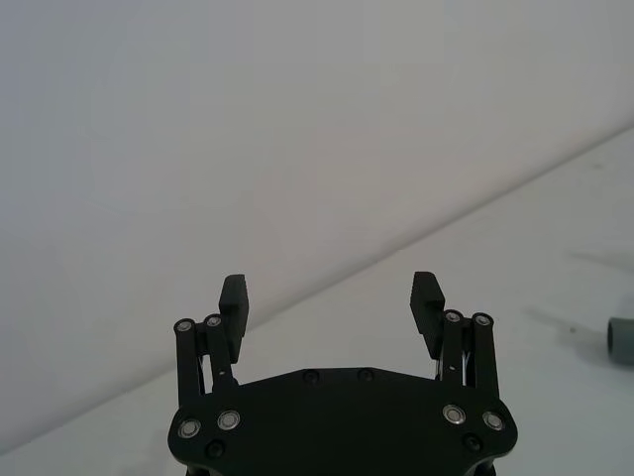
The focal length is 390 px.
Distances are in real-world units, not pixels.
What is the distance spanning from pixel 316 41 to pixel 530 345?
32.7cm

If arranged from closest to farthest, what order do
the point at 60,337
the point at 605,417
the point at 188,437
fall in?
the point at 188,437
the point at 605,417
the point at 60,337

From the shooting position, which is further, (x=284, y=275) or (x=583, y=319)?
(x=284, y=275)

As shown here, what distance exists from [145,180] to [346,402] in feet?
0.97

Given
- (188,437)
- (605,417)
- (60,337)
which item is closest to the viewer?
(188,437)

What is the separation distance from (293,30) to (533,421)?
14.37 inches

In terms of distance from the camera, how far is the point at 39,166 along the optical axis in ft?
0.95

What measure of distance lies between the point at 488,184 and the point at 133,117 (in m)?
0.47

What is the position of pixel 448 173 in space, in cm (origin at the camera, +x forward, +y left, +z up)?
(52.6, -17.5, 7.9)

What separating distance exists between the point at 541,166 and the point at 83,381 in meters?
0.67

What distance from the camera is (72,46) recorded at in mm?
277

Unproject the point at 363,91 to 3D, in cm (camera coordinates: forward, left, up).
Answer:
(42.1, -4.8, 15.1)

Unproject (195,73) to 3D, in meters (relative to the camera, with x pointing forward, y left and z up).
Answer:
(0.327, 0.104, 0.133)

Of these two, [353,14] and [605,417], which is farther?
[353,14]

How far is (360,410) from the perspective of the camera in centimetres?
9.9

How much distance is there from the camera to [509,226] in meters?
0.45

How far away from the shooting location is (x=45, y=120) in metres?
0.28

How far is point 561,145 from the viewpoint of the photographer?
24.15 inches

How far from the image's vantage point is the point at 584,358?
28.4cm

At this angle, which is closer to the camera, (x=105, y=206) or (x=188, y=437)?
(x=188, y=437)

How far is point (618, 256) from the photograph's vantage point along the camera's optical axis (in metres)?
0.38

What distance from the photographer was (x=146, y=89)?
31.1 centimetres

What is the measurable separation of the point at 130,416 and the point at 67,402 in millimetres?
87
